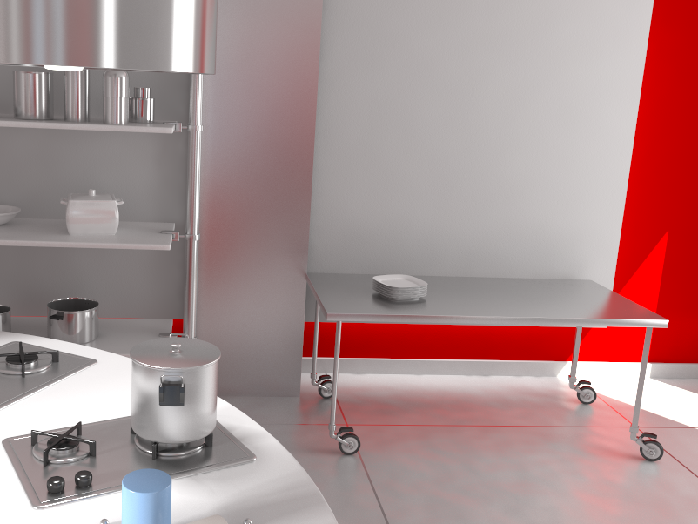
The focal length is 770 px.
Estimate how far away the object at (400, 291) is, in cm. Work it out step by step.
Edge pixels: (373, 290), (426, 289)
Actual span ≈ 25.1 cm
Apparent span = sqrt((426 - 373)^2 + (290 - 289)^2) = 53 px
Distance from the camera = focal length * actual span / apparent span = 770 * 25.1 / 53 = 364.7 cm
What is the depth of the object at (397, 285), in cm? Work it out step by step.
Edge pixels: (373, 284), (427, 287)
Actual span ≈ 25.3 cm
Apparent span = sqrt((427 - 373)^2 + (287 - 284)^2) = 54 px
Distance from the camera = focal length * actual span / apparent span = 770 * 25.3 / 54 = 360.8 cm
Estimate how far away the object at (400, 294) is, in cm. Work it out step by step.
Edge pixels: (376, 292), (426, 290)
Actual span ≈ 23.8 cm
Apparent span = sqrt((426 - 376)^2 + (292 - 290)^2) = 50 px
Distance from the camera = focal length * actual span / apparent span = 770 * 23.8 / 50 = 366.5 cm
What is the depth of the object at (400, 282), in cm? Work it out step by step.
Edge pixels: (373, 282), (427, 283)
Actual span ≈ 25.2 cm
Apparent span = sqrt((427 - 373)^2 + (283 - 282)^2) = 54 px
Distance from the camera = focal length * actual span / apparent span = 770 * 25.2 / 54 = 359.3 cm
